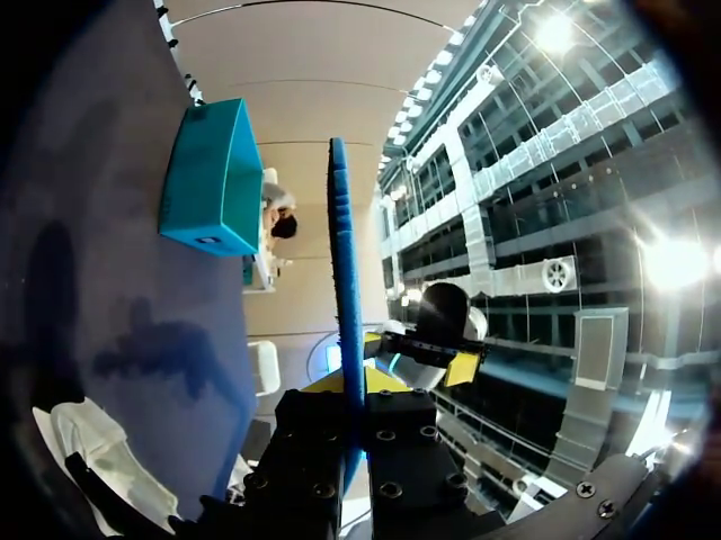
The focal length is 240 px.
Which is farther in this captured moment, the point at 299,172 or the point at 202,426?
the point at 299,172

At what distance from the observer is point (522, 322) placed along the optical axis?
13.708ft

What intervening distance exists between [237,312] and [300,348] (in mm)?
1537

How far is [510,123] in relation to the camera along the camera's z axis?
330.9cm

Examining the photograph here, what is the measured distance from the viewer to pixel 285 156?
7.288ft

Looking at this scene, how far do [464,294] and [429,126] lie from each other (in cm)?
642.2

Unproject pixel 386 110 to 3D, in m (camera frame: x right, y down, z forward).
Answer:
(0.258, -1.484, 1.761)

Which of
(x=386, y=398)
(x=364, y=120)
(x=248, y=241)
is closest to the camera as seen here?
(x=386, y=398)

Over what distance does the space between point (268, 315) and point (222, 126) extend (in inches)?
84.63

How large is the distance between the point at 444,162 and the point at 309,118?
467.3cm

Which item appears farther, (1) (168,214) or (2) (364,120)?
(2) (364,120)

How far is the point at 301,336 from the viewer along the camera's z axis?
7.541ft

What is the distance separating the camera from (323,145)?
2.20 meters

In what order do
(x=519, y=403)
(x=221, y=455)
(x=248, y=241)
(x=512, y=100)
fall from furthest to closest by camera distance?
1. (x=519, y=403)
2. (x=512, y=100)
3. (x=248, y=241)
4. (x=221, y=455)

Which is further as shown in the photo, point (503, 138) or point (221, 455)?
point (503, 138)

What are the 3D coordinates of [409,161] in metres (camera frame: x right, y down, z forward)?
(1.462, -3.267, 6.148)

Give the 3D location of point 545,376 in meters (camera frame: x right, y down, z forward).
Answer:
(3.629, 1.949, 3.239)

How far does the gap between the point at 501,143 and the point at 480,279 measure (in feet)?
9.77

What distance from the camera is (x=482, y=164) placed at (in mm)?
4377

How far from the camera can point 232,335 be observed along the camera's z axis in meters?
0.76

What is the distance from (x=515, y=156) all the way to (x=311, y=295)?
159.50 inches

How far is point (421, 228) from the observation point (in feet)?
20.38

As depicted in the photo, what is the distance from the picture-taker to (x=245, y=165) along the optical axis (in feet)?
2.17
